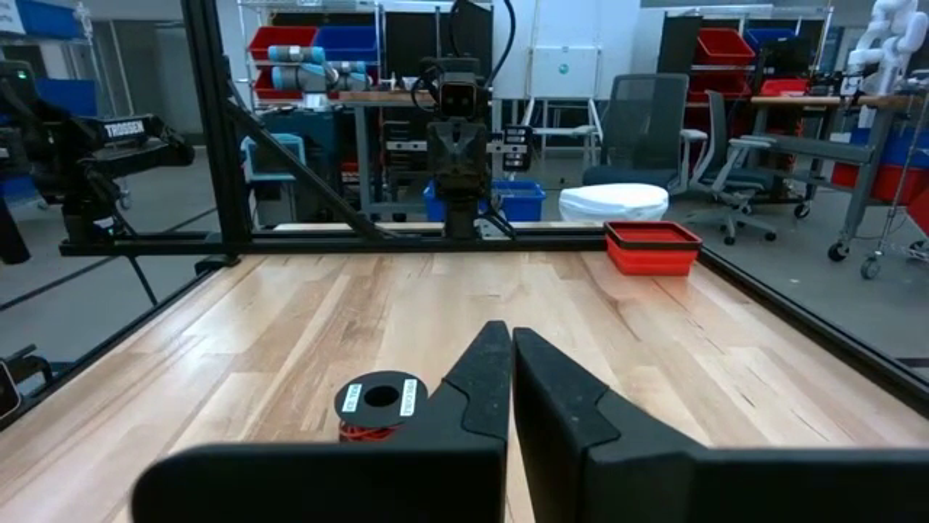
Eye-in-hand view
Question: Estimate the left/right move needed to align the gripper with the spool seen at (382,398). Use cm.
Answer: Just about 7.4 centimetres left.

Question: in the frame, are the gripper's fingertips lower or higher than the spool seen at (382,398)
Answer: The gripper's fingertips are higher in the frame.

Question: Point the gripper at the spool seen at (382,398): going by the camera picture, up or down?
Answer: Camera frame says down.

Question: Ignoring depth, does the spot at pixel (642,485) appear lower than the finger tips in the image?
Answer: Yes.

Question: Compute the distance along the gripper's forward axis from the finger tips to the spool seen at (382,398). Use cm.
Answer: Still 19.7 centimetres.

